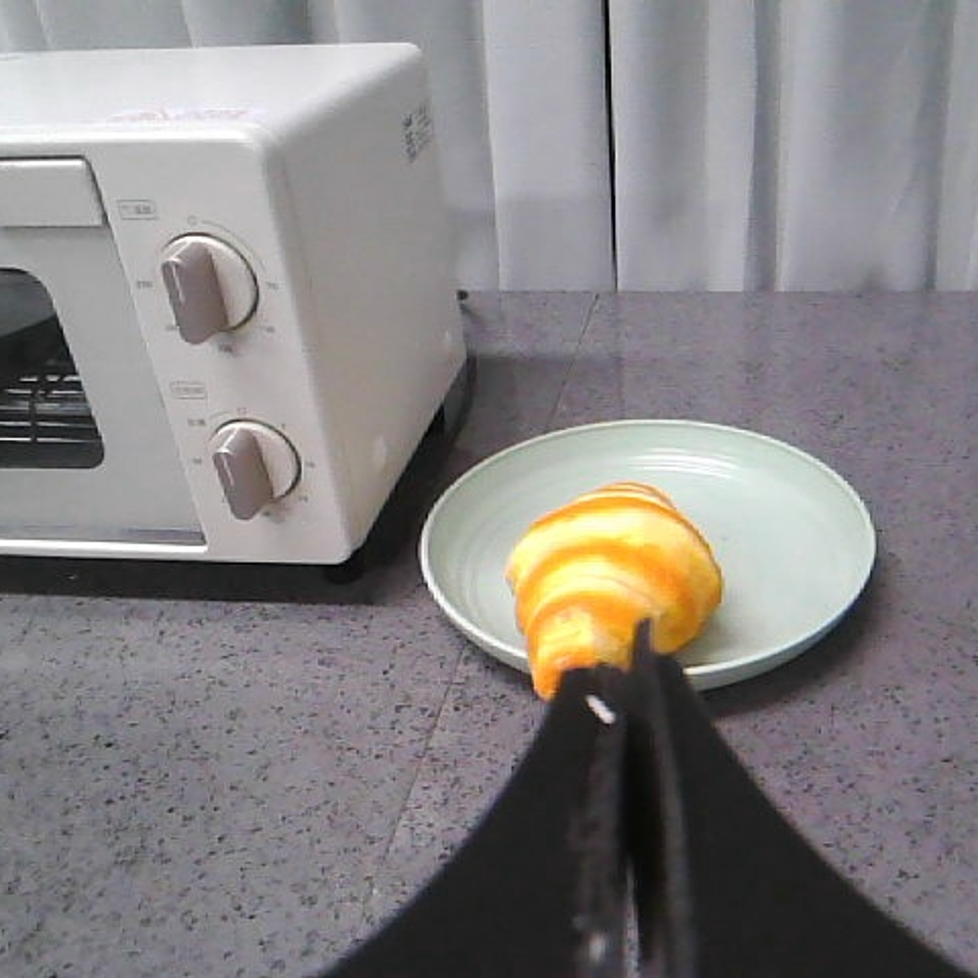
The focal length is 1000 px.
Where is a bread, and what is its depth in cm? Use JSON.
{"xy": [608, 561], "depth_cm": 35.8}
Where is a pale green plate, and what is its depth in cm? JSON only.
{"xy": [785, 524], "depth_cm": 46.7}
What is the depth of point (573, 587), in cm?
35.0
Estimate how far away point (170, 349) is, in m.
0.38
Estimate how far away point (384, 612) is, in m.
0.44
